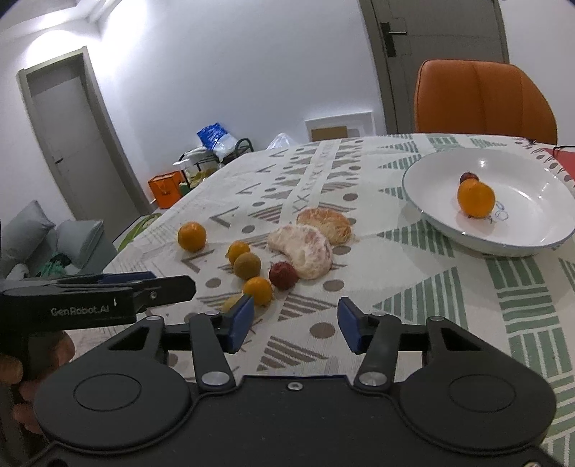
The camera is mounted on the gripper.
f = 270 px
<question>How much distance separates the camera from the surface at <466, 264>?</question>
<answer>201mm.</answer>
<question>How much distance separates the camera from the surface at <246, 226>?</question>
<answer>351mm.</answer>
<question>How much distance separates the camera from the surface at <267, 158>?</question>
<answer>572mm.</answer>
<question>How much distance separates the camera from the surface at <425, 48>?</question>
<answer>1162mm.</answer>
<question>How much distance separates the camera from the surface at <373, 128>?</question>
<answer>1596mm.</answer>
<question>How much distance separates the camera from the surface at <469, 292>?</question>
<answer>179mm.</answer>
